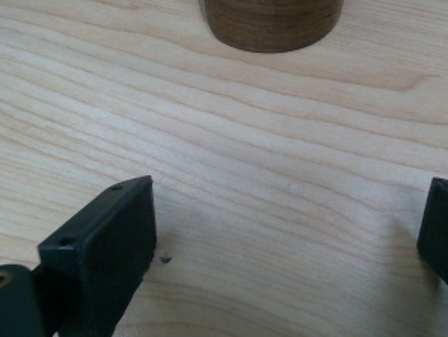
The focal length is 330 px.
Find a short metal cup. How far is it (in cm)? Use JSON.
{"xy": [272, 23], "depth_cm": 12.7}
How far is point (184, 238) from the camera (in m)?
0.102
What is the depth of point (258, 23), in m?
0.127
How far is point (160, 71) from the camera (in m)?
0.136
